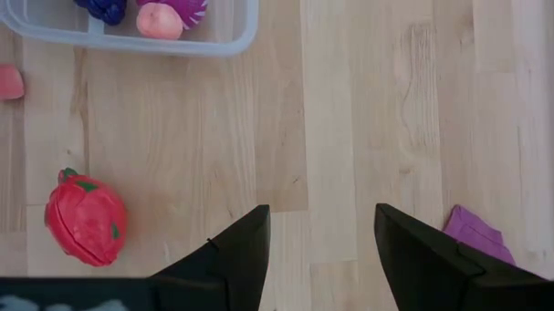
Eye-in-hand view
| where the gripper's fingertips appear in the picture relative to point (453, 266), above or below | above |
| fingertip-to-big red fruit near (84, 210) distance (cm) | 19 |
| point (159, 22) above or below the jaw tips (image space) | above |
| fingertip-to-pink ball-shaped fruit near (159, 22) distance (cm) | 20 |
